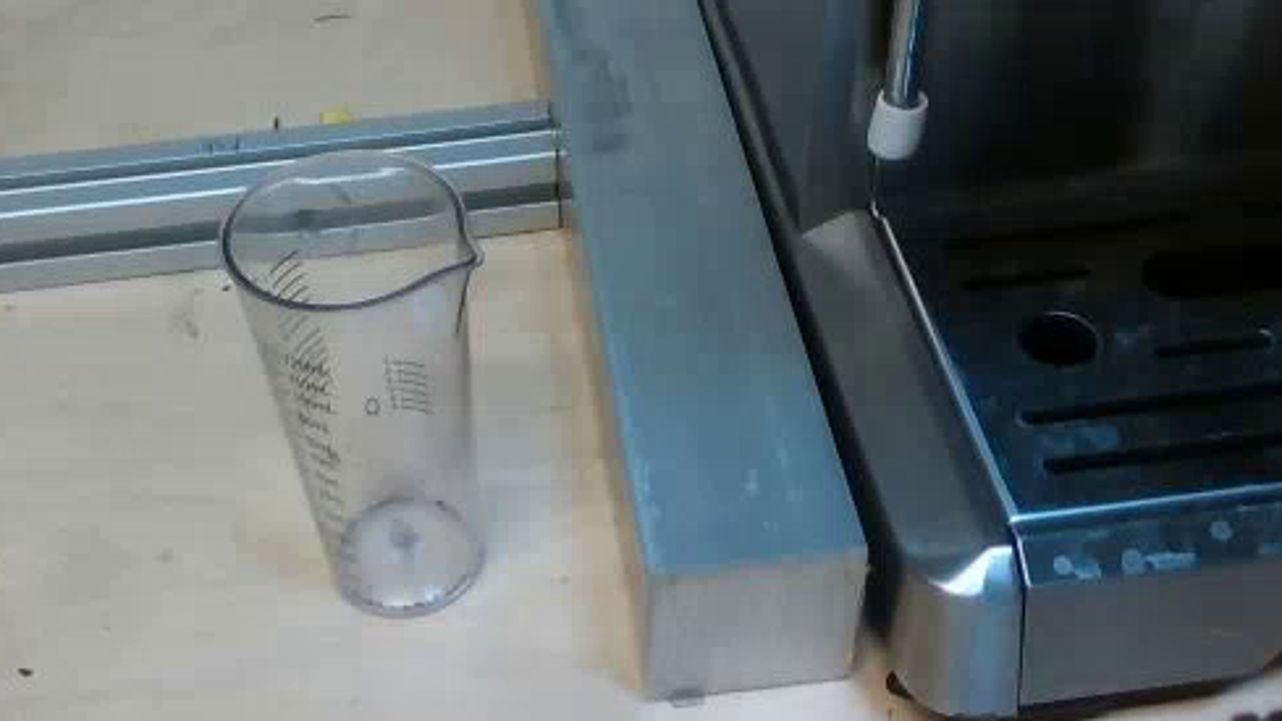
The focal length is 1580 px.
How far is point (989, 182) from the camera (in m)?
0.424
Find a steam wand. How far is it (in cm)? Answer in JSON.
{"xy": [903, 14], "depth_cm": 37.7}
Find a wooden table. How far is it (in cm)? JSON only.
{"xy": [85, 617], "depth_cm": 41.7}
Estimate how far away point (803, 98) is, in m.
0.415
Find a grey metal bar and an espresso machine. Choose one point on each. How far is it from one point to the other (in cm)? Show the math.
Grey metal bar: pixel (701, 355), depth: about 39.9 cm
Espresso machine: pixel (1160, 145), depth: about 42.3 cm
Gap in the image plane: about 13.6 cm
Depth gap = 42.3 - 39.9 = 2.4 cm
Straight-line distance = sqrt(gap in the image plane^2 + depth gap^2) = sqrt(13.6^2 + 2.4^2) = 13.8 cm
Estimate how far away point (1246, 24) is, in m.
0.400
